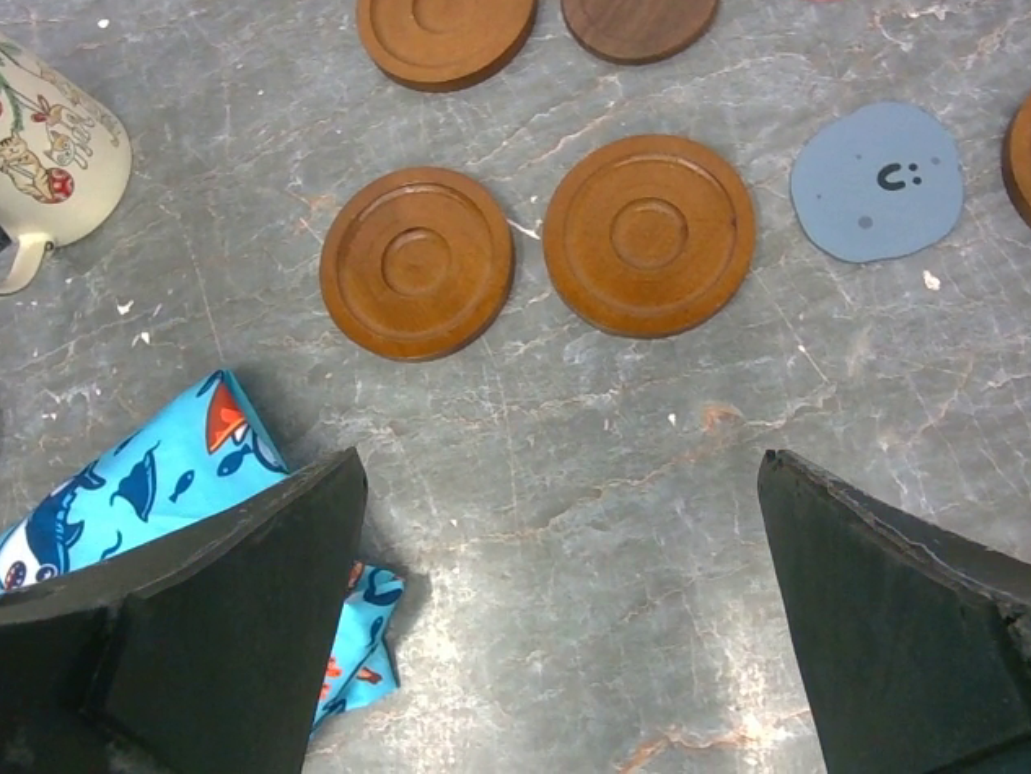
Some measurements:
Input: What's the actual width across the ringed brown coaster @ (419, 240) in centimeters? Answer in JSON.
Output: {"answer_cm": 10.9}
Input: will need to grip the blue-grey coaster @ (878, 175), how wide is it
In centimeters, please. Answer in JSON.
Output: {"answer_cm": 8.2}
